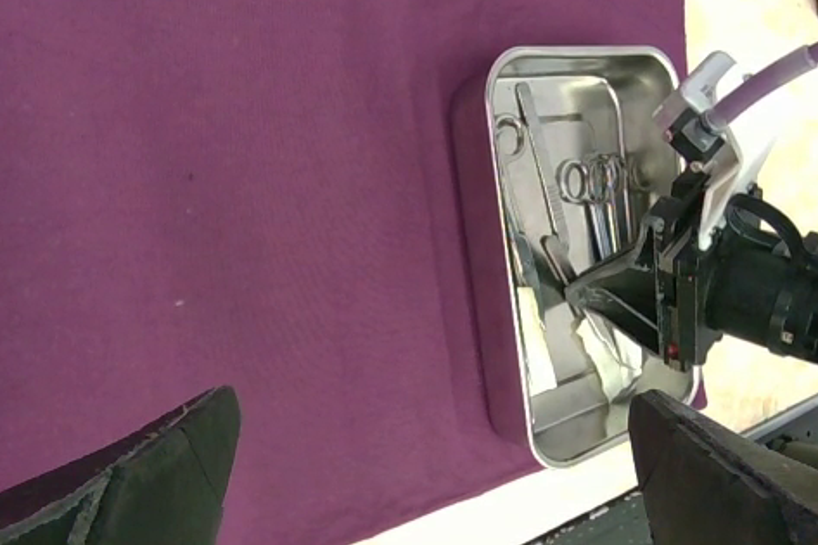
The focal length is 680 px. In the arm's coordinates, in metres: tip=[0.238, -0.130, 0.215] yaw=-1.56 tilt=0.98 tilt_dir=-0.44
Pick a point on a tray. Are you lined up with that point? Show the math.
Tray: pixel (592, 99)
Where the gripper would land if it went straight down: (209, 354)
Gap right in the picture: about 0.250 m
Gap up in the picture: about 0.158 m
Picture right, in the arm's axes = (cos(yaw), sin(yaw)) = (cos(-1.56), sin(-1.56)) = (0.011, -1.000)
Picture up, in the arm's axes = (-sin(yaw), cos(yaw)) = (1.000, 0.011)
Move = gap right * picture right + gap up * picture up = 0.250 * (0.011, -1.000) + 0.158 * (1.000, 0.011) = (0.161, -0.248) m
New position = tip + move = (0.238, -0.130) + (0.161, -0.248) = (0.399, -0.378) m
Length of the move = sqrt(0.161^2 + (-0.248)^2) = 0.296 m
Lined up (within 0.02 m)? 0.296 >= 0.02, so no
